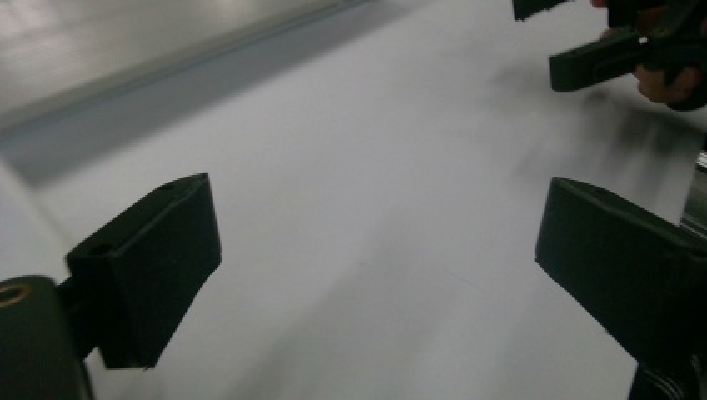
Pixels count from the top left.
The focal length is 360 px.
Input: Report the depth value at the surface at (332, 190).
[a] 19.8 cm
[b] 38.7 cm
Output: [a] 19.8 cm
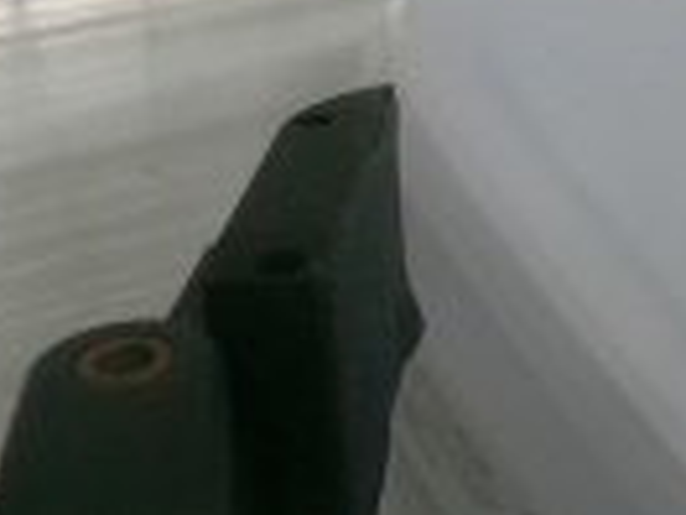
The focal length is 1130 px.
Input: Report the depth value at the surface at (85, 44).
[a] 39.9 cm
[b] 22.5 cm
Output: [b] 22.5 cm
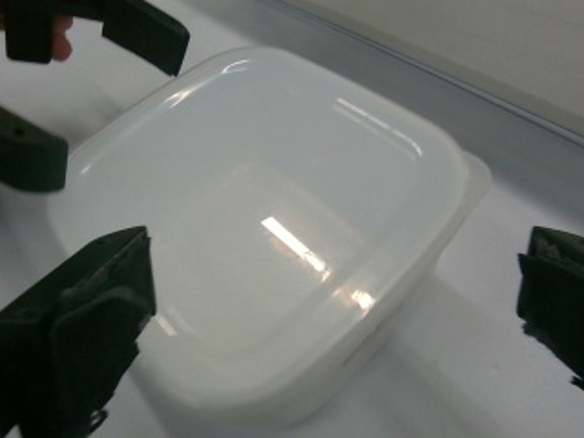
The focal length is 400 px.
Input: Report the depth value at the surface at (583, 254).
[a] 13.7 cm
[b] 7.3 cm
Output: [b] 7.3 cm
